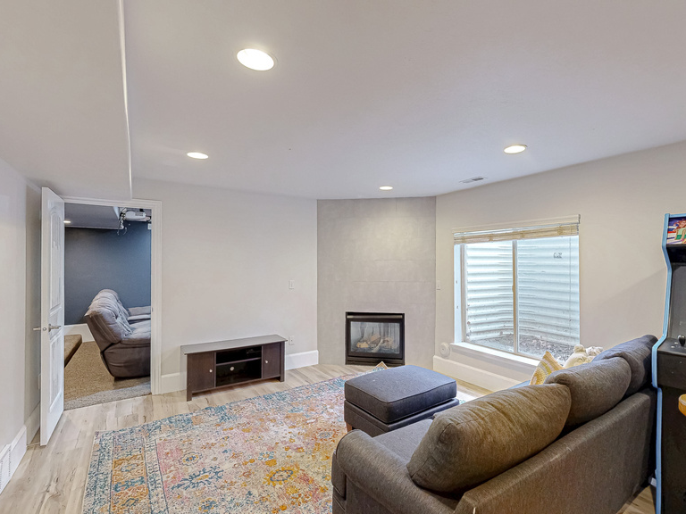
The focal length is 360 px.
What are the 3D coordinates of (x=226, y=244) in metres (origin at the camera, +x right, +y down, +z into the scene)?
(-1.33, -0.14, 4.38)

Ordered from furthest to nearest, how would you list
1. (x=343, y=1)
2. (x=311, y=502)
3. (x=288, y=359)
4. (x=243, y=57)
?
(x=288, y=359), (x=311, y=502), (x=243, y=57), (x=343, y=1)

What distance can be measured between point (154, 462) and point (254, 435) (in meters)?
0.67

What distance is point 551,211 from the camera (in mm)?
3202

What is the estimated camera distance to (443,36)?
133 cm

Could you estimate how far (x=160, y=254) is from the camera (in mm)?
4052

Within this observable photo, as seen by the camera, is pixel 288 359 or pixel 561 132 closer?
pixel 561 132

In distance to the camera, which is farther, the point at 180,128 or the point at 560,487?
the point at 180,128

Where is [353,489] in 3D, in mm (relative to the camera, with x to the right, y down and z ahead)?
(55, 1016, 1576)

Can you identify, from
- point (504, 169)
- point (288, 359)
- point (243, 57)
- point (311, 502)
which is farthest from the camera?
point (288, 359)

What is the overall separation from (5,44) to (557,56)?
6.24ft

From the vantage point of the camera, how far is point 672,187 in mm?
2379

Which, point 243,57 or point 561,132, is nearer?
point 243,57

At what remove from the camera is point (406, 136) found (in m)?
2.43

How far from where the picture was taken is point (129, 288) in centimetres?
767

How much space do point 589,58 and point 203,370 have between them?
13.3ft

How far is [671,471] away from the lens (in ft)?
6.02

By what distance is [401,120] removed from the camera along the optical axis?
216 centimetres

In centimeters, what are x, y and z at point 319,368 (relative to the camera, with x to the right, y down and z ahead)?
(-27, 145, 471)

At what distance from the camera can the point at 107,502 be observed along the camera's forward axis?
224cm

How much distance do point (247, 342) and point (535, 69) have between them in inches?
149

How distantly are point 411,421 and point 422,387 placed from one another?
258 mm

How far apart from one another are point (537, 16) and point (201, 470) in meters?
3.08
